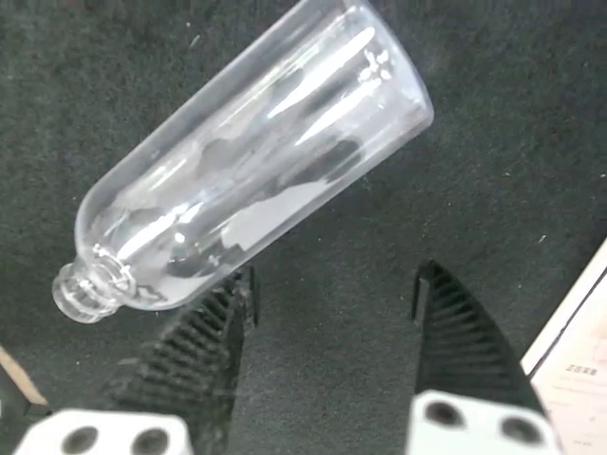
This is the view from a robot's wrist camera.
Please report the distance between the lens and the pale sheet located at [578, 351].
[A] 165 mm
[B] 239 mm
A
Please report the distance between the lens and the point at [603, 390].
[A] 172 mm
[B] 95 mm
A
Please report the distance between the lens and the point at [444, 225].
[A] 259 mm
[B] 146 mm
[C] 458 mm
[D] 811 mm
B
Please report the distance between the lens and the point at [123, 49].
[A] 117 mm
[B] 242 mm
A
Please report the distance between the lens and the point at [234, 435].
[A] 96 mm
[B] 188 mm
B
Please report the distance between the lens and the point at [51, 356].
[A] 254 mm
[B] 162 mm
B
